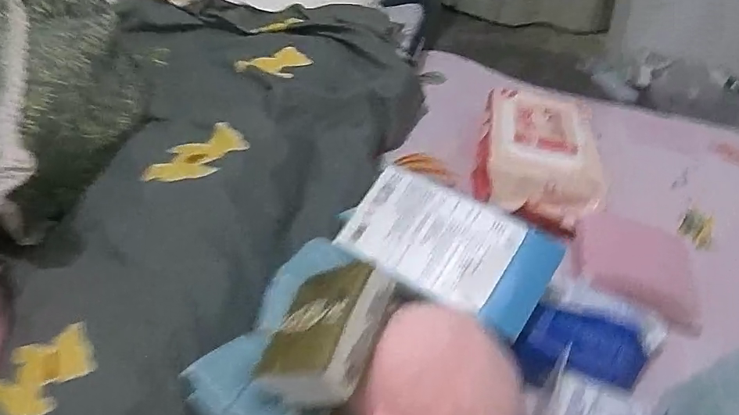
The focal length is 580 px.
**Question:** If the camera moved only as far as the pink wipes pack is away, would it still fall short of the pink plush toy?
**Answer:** no

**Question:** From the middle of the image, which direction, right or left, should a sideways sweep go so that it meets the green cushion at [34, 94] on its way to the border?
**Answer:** left

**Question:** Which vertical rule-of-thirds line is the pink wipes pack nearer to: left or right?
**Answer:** right

